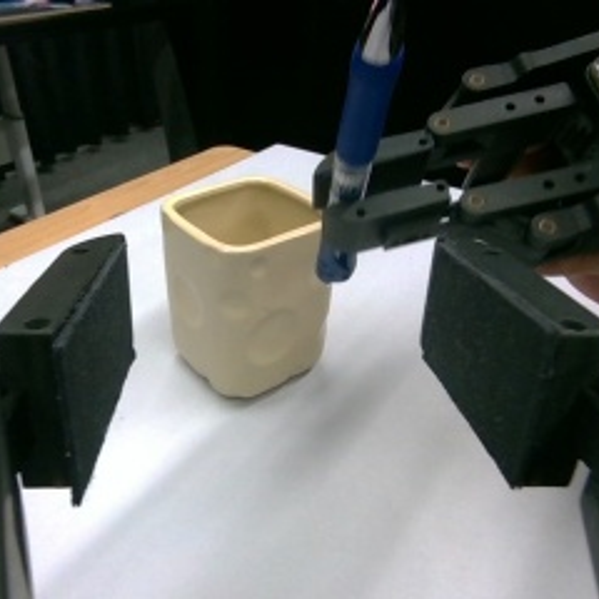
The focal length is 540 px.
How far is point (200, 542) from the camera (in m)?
0.26
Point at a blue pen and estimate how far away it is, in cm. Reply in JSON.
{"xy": [375, 66], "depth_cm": 12.7}
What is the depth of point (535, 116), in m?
0.18
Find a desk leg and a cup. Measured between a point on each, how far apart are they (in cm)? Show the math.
Desk leg: at (1, 61), depth ≈ 159.5 cm
Cup: at (240, 228), depth ≈ 35.4 cm
Offset in the image plane ≈ 97.3 cm
Depth offset = 159.5 − 35.4 = 124.1 cm
Total distance = √(offset in the image plane² + depth offset²) = √(97.3² + 124.1²) = 157.7 cm
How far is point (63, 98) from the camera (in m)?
2.23
